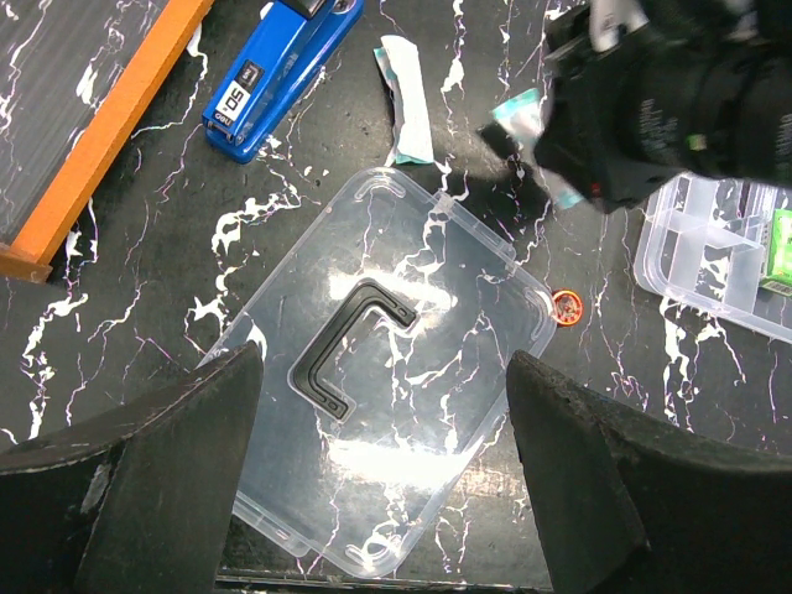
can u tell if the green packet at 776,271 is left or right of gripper right
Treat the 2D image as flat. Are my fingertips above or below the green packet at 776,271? below
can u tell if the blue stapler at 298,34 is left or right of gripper left
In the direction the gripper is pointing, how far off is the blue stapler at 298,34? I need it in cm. 21.8
